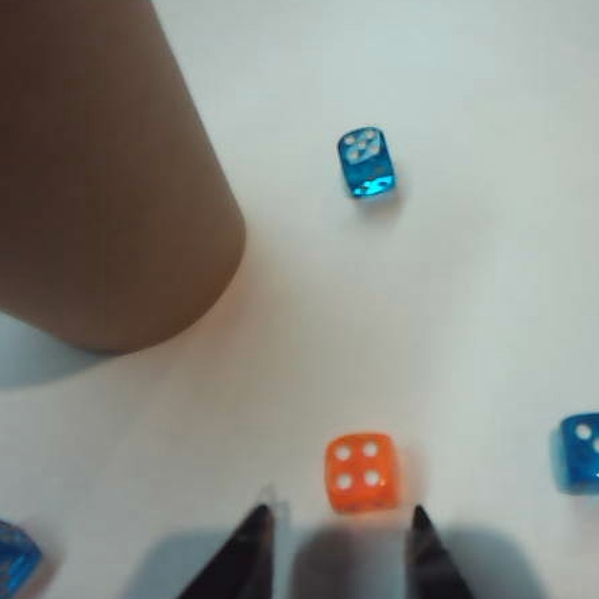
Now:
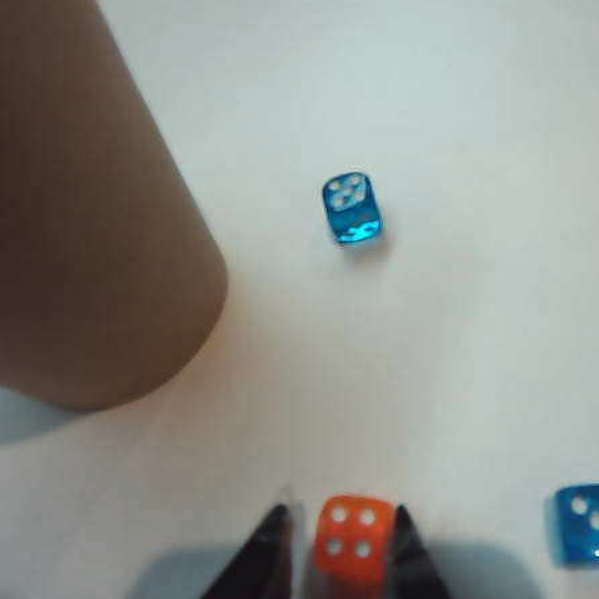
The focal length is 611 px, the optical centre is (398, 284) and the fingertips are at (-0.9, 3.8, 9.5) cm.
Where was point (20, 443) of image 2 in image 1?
[42, 385]
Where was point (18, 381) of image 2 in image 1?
[38, 318]
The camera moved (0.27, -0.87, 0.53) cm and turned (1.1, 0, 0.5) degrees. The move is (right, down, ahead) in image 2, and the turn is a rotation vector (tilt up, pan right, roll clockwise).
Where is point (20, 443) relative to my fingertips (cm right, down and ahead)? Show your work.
Same point in image 1: (42, 385)
Lens distortion: small
Without the rotation = (42, 385) rotated by (-1.1, 0, -0.5) degrees = (42, 400)
Parallax in y = 400 − 443 = -43 px
Pixels from centre = 400 − 284 = 116 px
Depth = (focal length × move down − pixels from centre × move ahead) ÷ parallax = (611 × (-0.87) − 116 × 0.53) ÷ (-43) = (-531.57 − 61.48) ÷ (-43) = -593.05 ÷ (-43) = 13.8 cm
Right of the camera = (x − centre x) × depth ÷ focal length = (20 − 398) × 13.8 ÷ 611 = -8.5 cm
Down from the camera = (y − centre y) × depth ÷ focal length = (443 − 284) × 13.8 ÷ 611 = 3.6 cm
From the fingertips = (right, down, depth) − fingertips = (-8.5, 3.6, 13.8) − (-0.9, 3.8, 9.5) = (-7.6, -0.2, 4.3) cm
Between the fingers? no
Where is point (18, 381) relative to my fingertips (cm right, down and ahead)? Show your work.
Same point in image 1: (38, 318)
Lens distortion: small
Without the rotation = (38, 318) rotated by (-1.1, 0, -0.5) degrees = (38, 333)
Parallax in y = 333 − 381 = -48 px
Pixels from centre = 333 − 284 = 49 px
Depth = (focal length × move down − pixels from centre × move ahead) ÷ parallax = (611 × (-0.87) − 49 × 0.53) ÷ (-48) = (-531.57 − 25.97) ÷ (-48) = -557.54 ÷ (-48) = 11.6 cm
Right of the camera = (x − centre x) × depth ÷ focal length = (18 − 398) × 11.6 ÷ 611 = -7.2 cm
Down from the camera = (y − centre y) × depth ÷ focal length = (381 − 284) × 11.6 ÷ 611 = 1.8 cm
From the fingertips = (right, down, depth) − fingertips = (-7.2, 1.8, 11.6) − (-0.9, 3.8, 9.5) = (-6.3, -2.0, 2.1) cm
Between the fingers? no
